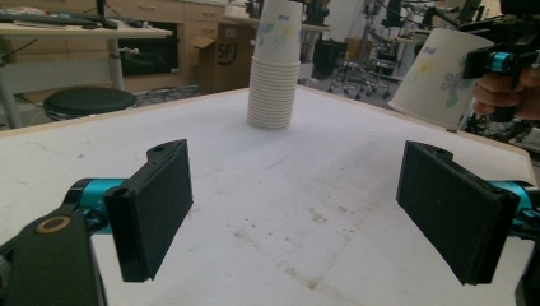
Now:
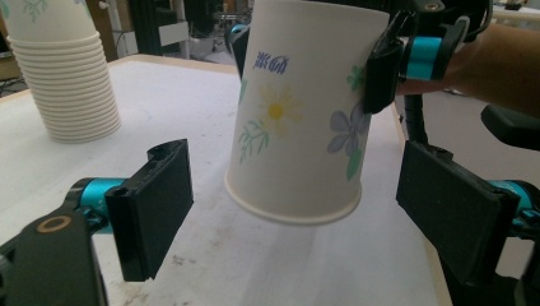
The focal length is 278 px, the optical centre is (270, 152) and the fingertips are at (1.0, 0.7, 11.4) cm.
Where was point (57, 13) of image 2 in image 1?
[287, 47]
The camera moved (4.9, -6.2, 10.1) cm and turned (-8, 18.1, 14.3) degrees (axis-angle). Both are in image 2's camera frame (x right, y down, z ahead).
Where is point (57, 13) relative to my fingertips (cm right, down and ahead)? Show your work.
In image 1: (287, 47)
Lens distortion: small
Without the rotation = (287, 47) rotated by (8, -18.1, -14.3) degrees = (161, 4)
Disparity in x = 161 - 57 = 104 px
Pixels from centre = 161 - 270 = -109 px
Depth = (focal length * move right - pixels from centre * move ahead) / disparity = (278 * 4.9 - (-109) * 10.1) / 104 = (1362.2 - (-1100.9)) / 104 = 2463.1 / 104 = 23.7 cm
Right of the camera ~ -18.4 cm
Down from the camera ~ -12.0 cm
Offset = (right, down, depth) - fingertips = (-18.4, -12.0, 23.7) - (1.0, 0.7, 11.4) = (-19.4, -12.7, 12.3) cm
Between the fingers? no
